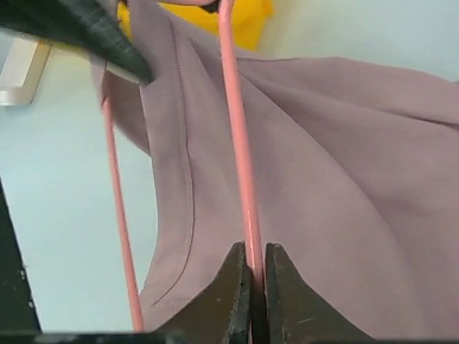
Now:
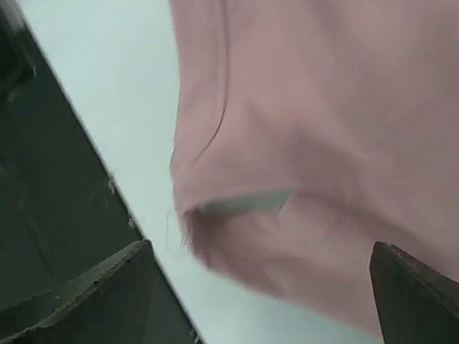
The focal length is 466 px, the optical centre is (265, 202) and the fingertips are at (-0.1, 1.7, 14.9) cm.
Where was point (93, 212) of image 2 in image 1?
[4, 292]
